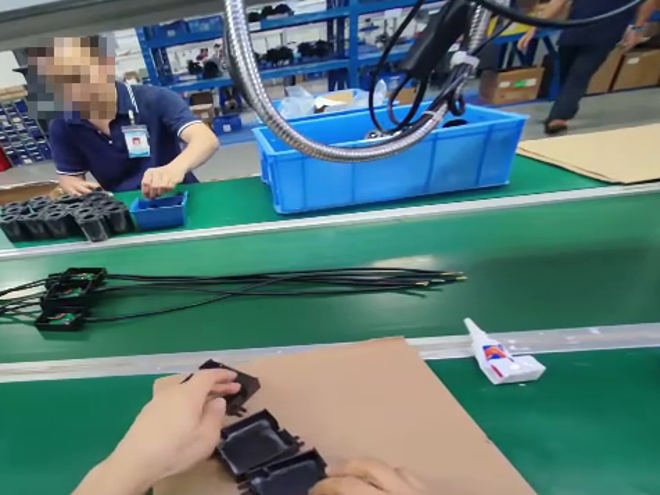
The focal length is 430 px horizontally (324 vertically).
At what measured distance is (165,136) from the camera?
1.19m

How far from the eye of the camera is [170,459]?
279mm

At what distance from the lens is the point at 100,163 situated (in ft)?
4.06

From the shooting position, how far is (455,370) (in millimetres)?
484

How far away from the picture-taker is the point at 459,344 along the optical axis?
52.2cm

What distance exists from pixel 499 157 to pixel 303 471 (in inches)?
33.29

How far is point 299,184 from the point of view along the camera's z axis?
0.89 meters

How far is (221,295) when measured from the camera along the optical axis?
636mm

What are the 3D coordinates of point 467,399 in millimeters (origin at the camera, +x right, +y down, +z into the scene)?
(127, 193, 446)

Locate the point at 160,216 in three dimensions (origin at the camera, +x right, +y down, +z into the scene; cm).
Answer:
(-36.2, -9.2, 88.5)

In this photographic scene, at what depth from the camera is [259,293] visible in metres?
0.65

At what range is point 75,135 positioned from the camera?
119.1cm

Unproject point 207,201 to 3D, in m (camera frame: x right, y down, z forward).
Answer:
(-0.322, -0.164, 1.112)
